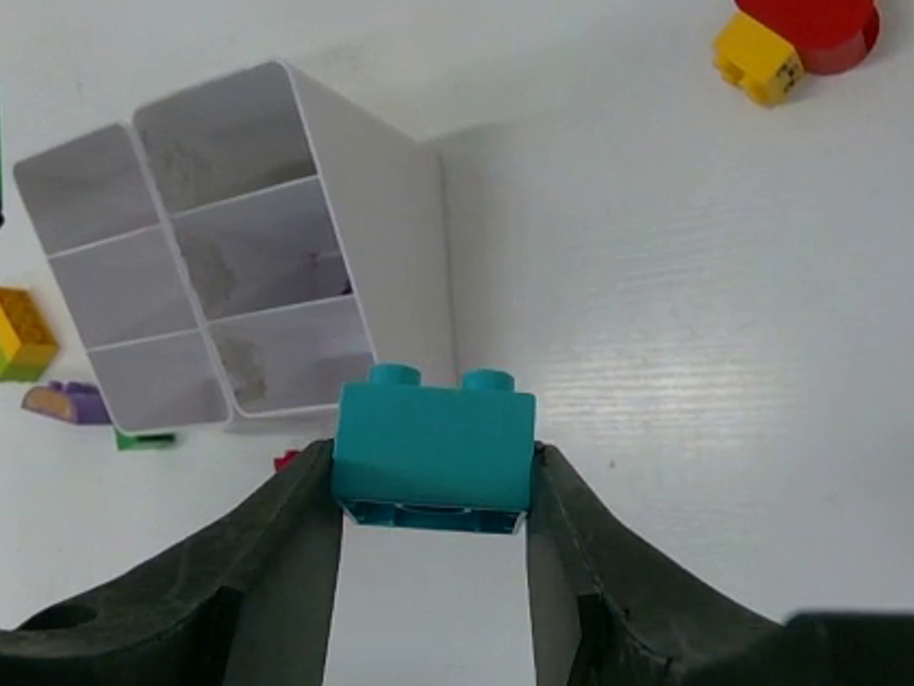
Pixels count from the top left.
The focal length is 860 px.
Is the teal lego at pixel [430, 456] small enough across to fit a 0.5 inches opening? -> No
